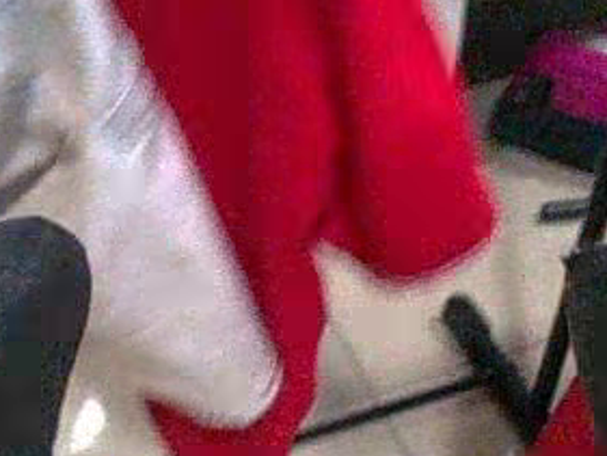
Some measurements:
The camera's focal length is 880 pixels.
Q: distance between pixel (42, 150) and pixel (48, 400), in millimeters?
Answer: 305
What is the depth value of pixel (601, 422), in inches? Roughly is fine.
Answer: 4
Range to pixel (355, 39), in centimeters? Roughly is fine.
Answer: 36
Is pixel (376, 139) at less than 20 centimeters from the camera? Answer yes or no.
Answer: no
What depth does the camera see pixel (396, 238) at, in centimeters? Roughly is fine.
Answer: 41
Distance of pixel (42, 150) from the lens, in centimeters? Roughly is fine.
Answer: 37
